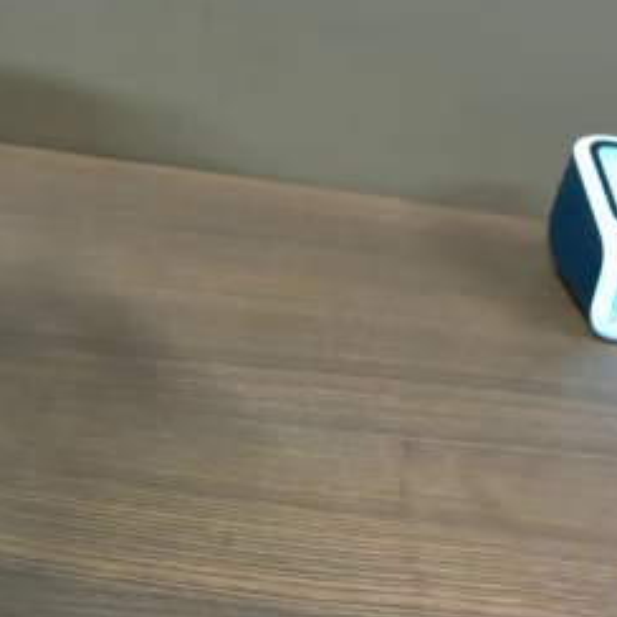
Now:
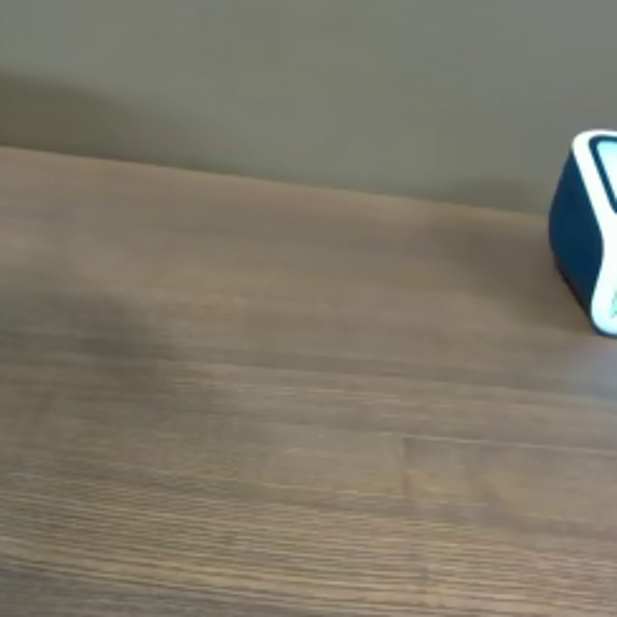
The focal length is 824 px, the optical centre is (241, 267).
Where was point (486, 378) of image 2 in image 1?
[485, 381]
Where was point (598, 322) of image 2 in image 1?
[597, 327]
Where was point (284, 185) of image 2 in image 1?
[284, 186]
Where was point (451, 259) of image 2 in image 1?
[451, 262]
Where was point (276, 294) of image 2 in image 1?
[276, 295]
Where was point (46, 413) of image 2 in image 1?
[45, 411]
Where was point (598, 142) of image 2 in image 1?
[599, 147]
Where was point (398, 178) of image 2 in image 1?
[398, 180]
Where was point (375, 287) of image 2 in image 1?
[375, 288]
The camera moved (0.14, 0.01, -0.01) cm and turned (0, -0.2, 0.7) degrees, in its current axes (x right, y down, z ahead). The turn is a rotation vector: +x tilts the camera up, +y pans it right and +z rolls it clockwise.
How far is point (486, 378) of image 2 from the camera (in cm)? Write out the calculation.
Match in image 1: (485, 381)
Lens distortion: small
Without the rotation = (485, 381) rotated by (0, 0.2, -0.7) degrees = (490, 378)
Shift in x = 490 - 486 = 4 px, too small to triangulate
Estimated depth: about 43.1 cm
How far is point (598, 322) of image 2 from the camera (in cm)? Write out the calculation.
Match in image 1: (597, 327)
Lens distortion: small
Without the rotation = (597, 327) rotated by (0, 0.2, -0.7) degrees = (601, 323)
Shift in x = 601 - 598 = 3 px, too small to triangulate
Estimated depth: about 47.9 cm
